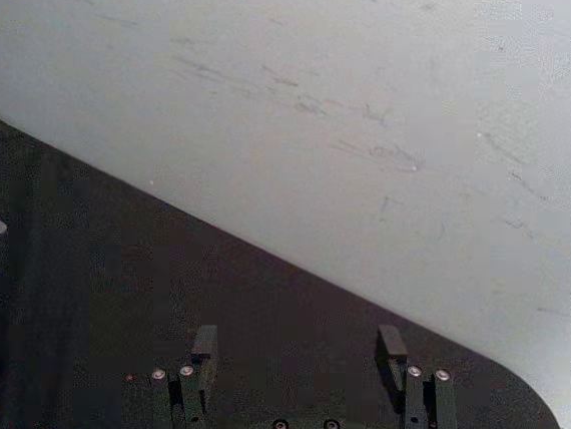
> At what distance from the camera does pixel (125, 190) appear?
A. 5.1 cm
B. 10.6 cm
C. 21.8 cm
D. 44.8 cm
D. 44.8 cm
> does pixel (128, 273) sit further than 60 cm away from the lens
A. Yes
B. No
B. No
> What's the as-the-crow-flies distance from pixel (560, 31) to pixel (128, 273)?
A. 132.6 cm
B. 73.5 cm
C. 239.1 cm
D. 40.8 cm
D. 40.8 cm
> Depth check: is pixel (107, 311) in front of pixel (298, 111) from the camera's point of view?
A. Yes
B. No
A. Yes
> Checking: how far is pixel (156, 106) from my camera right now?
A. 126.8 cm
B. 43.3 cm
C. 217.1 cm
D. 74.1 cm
B. 43.3 cm
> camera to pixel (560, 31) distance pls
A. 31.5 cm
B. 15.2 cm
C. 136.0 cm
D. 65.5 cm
A. 31.5 cm
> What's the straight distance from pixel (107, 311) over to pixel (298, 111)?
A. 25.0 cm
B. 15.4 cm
A. 25.0 cm
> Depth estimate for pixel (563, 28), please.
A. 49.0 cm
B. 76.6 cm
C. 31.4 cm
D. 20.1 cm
C. 31.4 cm
